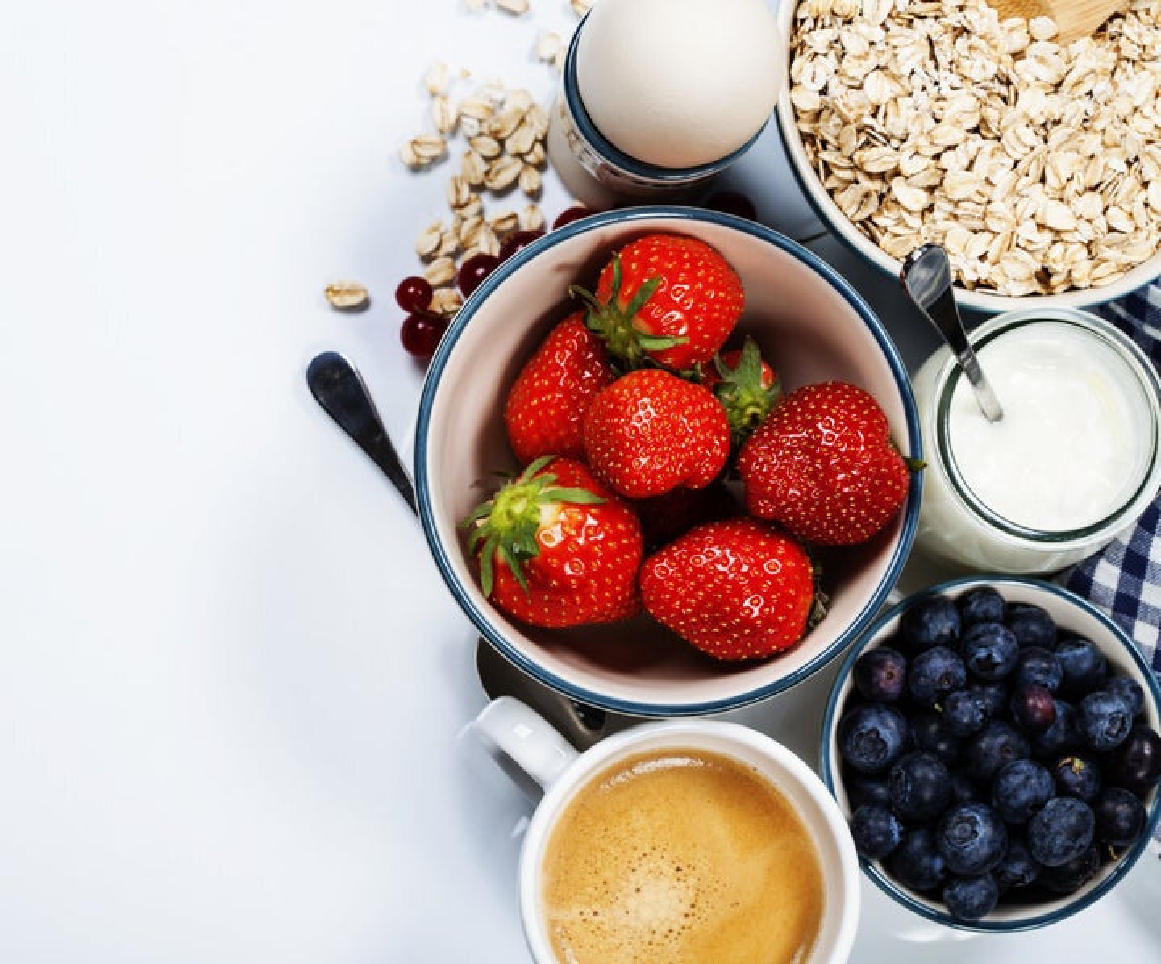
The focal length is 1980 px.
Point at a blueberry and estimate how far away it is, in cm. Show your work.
Pixel: (971, 839)
Opposite edges: (969, 803), (973, 876)
Size in pixels = sqrt((973 - 969)^2 + (876 - 803)^2) = 73 px
True size: about 1.7 cm
Depth = focal length * true size / size in pixels = 1980 * 1.7 / 73 = 46.1 cm
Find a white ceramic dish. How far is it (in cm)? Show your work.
Pixel: (479, 450)
Opposite edges: (615, 706), (687, 208)
Size in pixels = sqrt((687 - 615)^2 + (706 - 208)^2) = 503 px
True size: about 11.2 cm
Depth = focal length * true size / size in pixels = 1980 * 11.2 / 503 = 44.1 cm
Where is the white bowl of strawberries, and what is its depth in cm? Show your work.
Pixel: (668, 463)
Opposite edges: (518, 255), (818, 666)
Size in pixels = sqrt((818 - 518)^2 + (666 - 255)^2) = 509 px
True size: about 11.2 cm
Depth = focal length * true size / size in pixels = 1980 * 11.2 / 509 = 43.6 cm
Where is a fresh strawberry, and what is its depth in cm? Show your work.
Pixel: (558, 547)
Opposite edges: (491, 498), (639, 606)
Size in pixels = sqrt((639 - 491)^2 + (606 - 498)^2) = 183 px
True size: about 4.0 cm
Depth = focal length * true size / size in pixels = 1980 * 4.0 / 183 = 43.3 cm
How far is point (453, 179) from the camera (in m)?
0.50
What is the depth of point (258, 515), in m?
0.50
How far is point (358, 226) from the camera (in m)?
0.51
